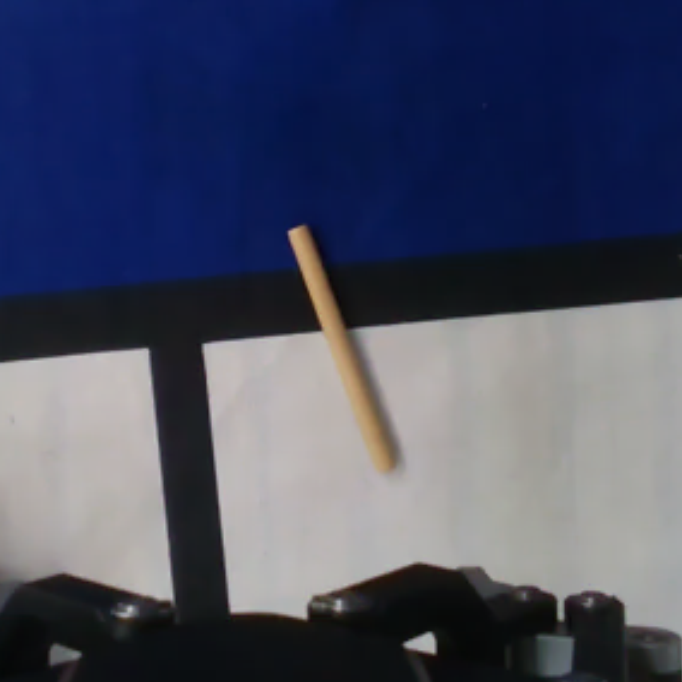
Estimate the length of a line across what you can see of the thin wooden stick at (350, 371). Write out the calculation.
Physical span ≈ 10.0 cm
Endpoints: (296, 229), (388, 470)
Apparent span = sqrt((388 - 296)^2 + (470 - 229)^2) = 258 px
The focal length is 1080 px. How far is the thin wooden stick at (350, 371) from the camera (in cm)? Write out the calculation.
Distance = focal length * physical span / apparent span = 1080 * 10.0 / 258 = 41.9 cm
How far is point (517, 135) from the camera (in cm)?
42.6
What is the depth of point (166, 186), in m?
0.422
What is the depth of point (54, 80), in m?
0.421
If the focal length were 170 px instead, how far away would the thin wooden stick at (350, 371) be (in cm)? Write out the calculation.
Distance = focal length * physical span / apparent span = 170 * 10.0 / 258 = 6.6 cm
